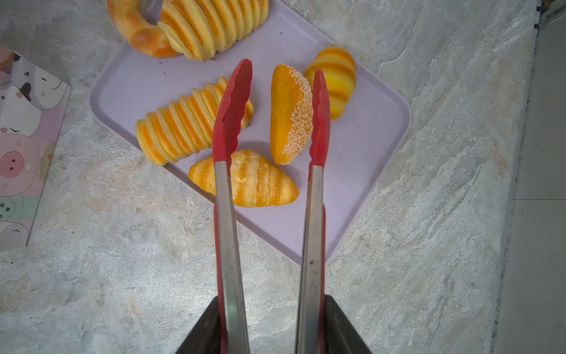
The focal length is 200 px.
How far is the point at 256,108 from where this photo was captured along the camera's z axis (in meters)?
0.292

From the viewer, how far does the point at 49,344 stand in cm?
23.0

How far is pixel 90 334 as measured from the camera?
0.237m

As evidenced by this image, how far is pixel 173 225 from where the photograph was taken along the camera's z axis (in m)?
0.264

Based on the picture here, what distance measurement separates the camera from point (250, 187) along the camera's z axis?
0.234 metres

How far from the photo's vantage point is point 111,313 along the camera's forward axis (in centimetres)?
24.3

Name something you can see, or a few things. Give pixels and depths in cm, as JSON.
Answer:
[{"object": "half-oval orange sesame-edged bread", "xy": [288, 116], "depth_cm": 23.5}]

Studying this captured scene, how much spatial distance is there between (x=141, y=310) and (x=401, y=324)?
36.4cm

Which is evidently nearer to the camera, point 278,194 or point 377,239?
point 278,194

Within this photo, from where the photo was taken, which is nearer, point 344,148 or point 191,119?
point 191,119

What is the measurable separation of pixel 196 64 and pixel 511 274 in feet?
1.820

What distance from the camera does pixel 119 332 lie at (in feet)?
0.793

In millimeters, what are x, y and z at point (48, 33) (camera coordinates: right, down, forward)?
(-317, -182, 271)

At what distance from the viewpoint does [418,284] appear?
29.9 cm

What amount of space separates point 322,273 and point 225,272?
46 mm

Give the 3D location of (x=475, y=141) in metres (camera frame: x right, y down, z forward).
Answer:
(0.293, -0.050, 0.333)

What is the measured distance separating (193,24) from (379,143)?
28.0 cm

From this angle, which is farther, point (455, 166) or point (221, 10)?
point (455, 166)
